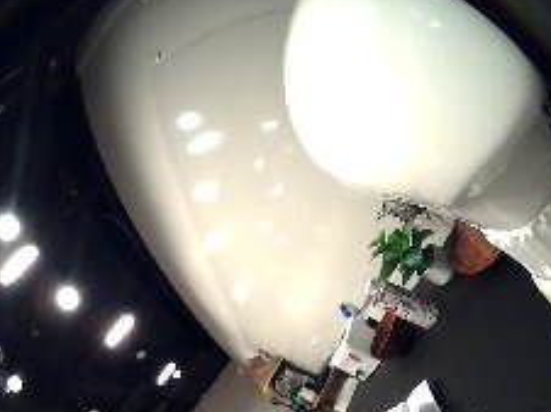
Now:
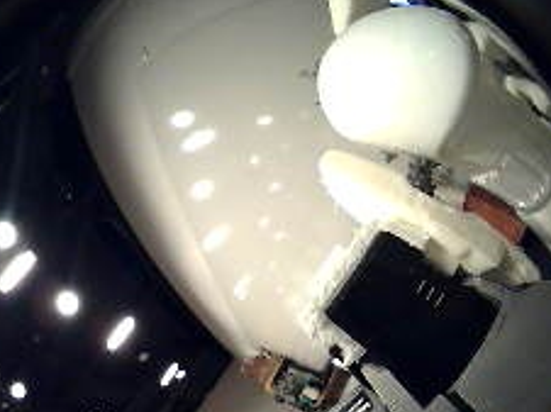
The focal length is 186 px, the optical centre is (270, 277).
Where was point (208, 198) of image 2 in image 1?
[212, 200]
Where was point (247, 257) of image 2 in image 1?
[248, 258]
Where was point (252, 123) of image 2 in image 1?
[257, 127]
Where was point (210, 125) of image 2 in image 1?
[217, 128]
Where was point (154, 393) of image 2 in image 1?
[151, 392]
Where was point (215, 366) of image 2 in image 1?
[212, 367]
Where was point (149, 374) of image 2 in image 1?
[146, 372]
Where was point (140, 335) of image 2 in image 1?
[138, 333]
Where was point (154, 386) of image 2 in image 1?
[151, 385]
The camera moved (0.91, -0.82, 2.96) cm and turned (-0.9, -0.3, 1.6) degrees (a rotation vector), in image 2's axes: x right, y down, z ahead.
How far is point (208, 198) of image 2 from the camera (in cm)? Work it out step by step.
In image 1: (212, 200)
Lens distortion: too large to triangulate
Estimated depth ≈ 96.5 cm
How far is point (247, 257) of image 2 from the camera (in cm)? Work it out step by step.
In image 1: (248, 258)
Lens distortion: small
Corrected for the turn = (248, 258) rotated by (0.9, 0.3, -1.6) degrees = (248, 256)
Disparity in x = 248 − 247 = 1 px, too small to triangulate
Estimated depth ≈ 117.8 cm
